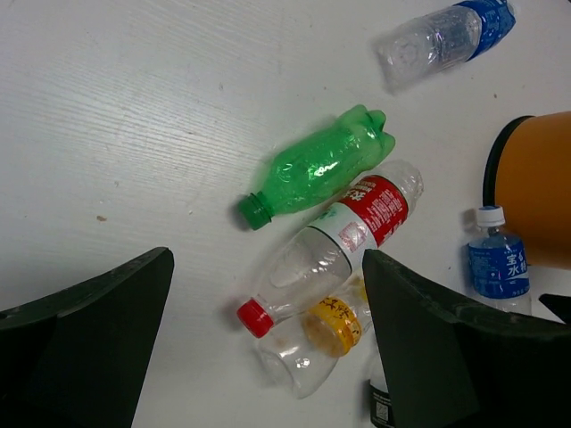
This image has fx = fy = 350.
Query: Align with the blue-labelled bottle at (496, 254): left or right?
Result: right
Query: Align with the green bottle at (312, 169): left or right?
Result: right
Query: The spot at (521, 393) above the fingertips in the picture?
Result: no
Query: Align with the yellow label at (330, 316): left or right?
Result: right
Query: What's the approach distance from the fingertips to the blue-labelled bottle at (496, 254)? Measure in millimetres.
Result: 163 millimetres
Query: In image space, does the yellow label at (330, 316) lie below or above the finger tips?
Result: below
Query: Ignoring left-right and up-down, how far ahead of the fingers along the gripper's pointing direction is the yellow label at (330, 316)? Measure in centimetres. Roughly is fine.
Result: 6 centimetres
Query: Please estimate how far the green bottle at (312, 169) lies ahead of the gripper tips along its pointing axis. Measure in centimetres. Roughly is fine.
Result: 15 centimetres
